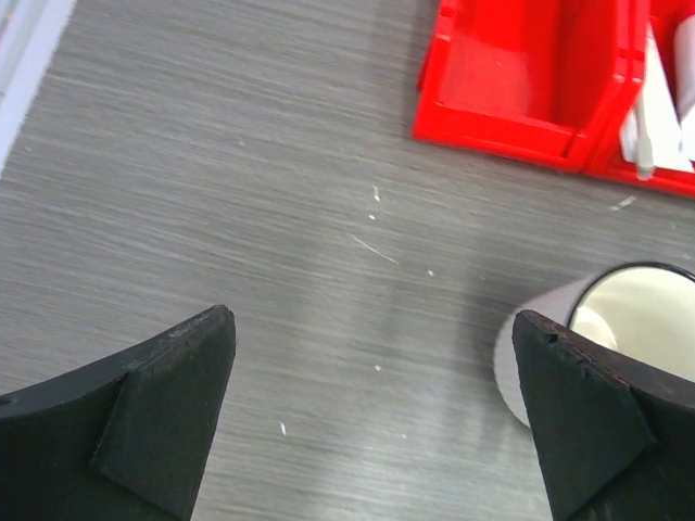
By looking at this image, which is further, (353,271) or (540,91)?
(540,91)

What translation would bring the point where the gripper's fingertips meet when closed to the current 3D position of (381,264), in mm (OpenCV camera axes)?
(15, -16, 170)

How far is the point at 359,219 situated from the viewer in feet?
1.067

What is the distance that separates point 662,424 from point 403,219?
10.42 inches

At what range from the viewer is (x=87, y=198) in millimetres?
319

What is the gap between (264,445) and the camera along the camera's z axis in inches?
11.42

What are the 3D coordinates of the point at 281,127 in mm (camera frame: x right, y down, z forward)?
(-46, -94, 337)

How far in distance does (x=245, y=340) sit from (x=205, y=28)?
23.0cm

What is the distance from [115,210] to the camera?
31.9 centimetres

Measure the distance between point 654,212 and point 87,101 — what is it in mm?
417

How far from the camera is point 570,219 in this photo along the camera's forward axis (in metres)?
0.332

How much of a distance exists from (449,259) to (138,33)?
0.276m

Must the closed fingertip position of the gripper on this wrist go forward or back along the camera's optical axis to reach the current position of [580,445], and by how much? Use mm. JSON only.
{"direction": "back", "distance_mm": 52}

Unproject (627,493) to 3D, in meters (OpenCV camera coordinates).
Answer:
(0.049, 0.041, 0.078)

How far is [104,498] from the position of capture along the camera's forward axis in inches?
3.26

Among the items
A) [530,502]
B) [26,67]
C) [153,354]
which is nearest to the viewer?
[153,354]

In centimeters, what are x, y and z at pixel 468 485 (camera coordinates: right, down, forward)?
(7.7, 14.2, 28.9)

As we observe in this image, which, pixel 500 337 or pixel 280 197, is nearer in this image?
pixel 500 337

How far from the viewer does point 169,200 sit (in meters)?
0.322

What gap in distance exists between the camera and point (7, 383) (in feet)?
0.958

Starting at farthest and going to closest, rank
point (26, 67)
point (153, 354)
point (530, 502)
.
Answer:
point (26, 67) > point (530, 502) > point (153, 354)

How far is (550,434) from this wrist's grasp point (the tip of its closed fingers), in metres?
0.061

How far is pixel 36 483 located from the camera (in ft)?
0.220

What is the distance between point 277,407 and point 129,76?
0.823 feet

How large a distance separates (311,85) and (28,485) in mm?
322

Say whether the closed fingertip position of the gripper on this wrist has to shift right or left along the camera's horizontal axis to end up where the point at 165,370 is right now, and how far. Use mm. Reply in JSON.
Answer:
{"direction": "left", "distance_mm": 47}

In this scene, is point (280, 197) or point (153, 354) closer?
point (153, 354)
